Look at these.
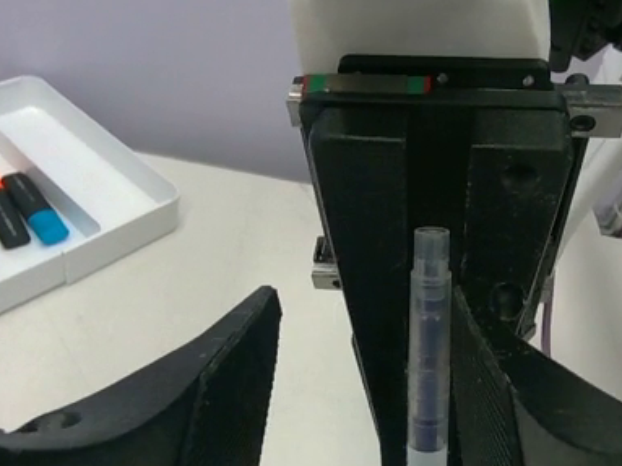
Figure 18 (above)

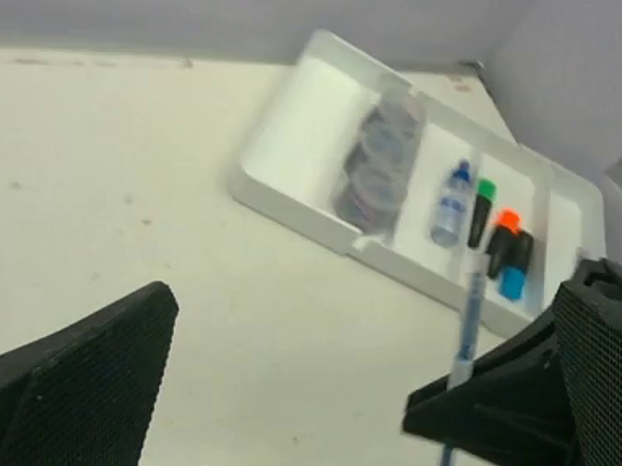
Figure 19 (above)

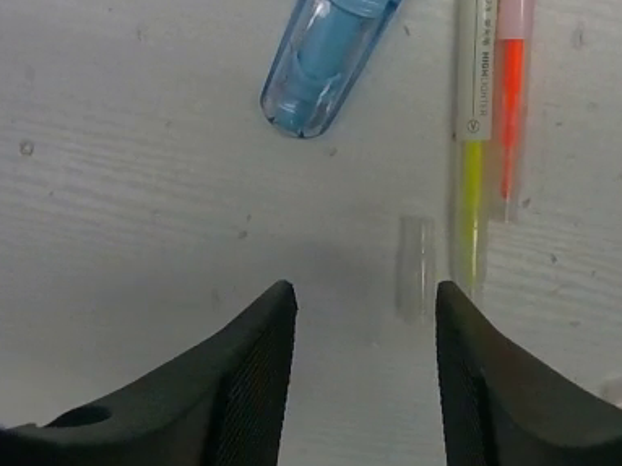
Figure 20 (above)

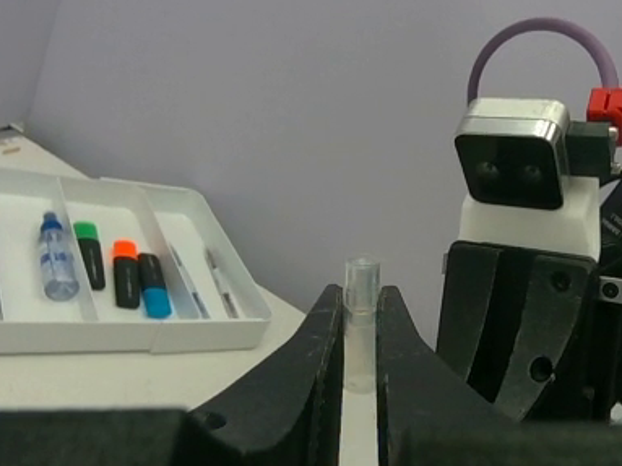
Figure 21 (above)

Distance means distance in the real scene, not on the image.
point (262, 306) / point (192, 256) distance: 13.9 cm
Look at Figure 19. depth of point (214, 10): 71.5 cm
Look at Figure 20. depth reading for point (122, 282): 19.9 cm
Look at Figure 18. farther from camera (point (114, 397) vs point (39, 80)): Point (39, 80)
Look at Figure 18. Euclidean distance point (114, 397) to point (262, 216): 63.6 cm
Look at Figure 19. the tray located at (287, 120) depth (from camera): 72.3 cm
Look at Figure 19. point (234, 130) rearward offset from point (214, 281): 10.8 cm
